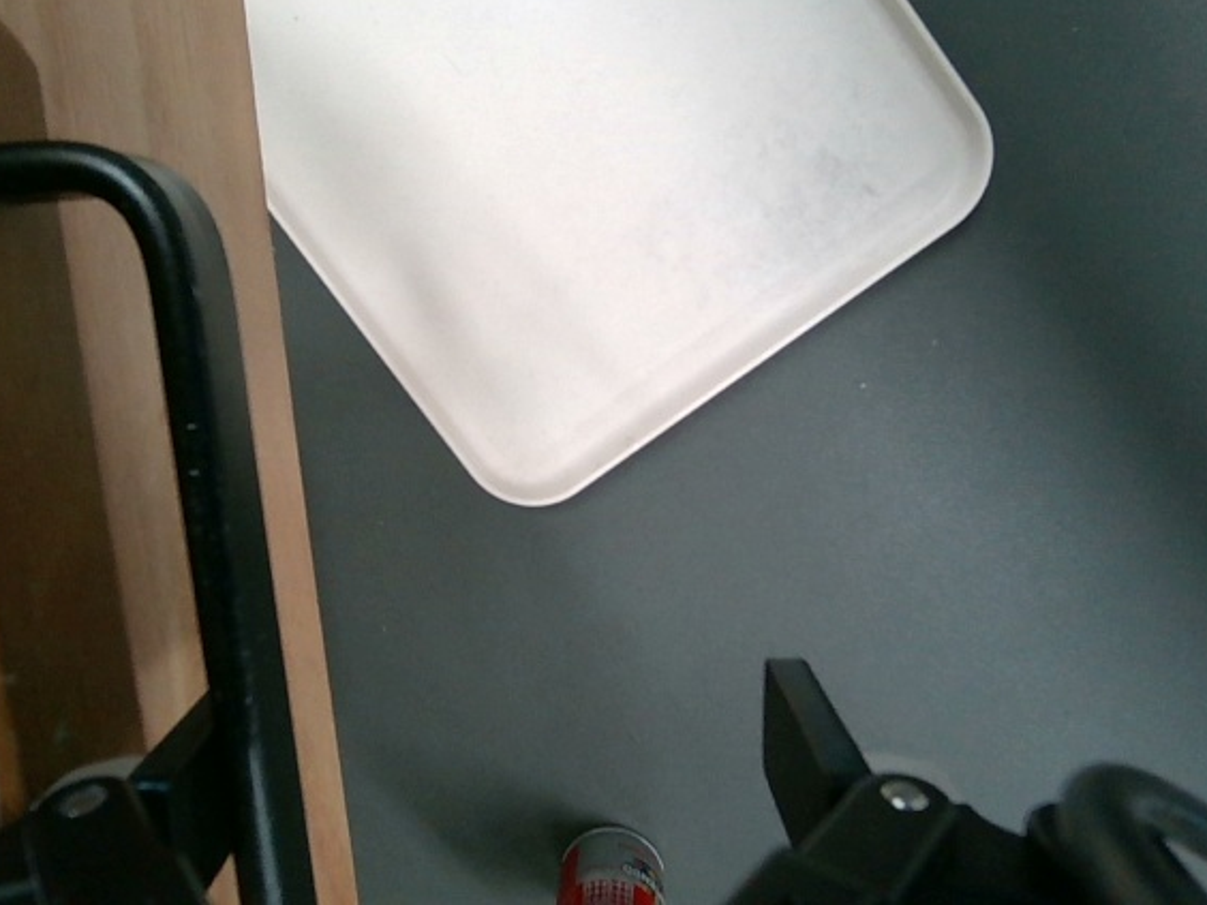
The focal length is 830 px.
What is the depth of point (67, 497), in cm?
13.0
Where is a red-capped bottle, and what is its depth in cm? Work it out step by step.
Pixel: (608, 869)
Edges: (561, 865), (662, 865)
Size in pixels = 662 - 561 = 101 px
Actual size ~ 5.0 cm
Distance from the camera = focal length * actual size / size in pixels = 830 * 5.0 / 101 = 41.1 cm
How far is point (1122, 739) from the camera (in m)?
0.39
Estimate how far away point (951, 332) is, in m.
0.36
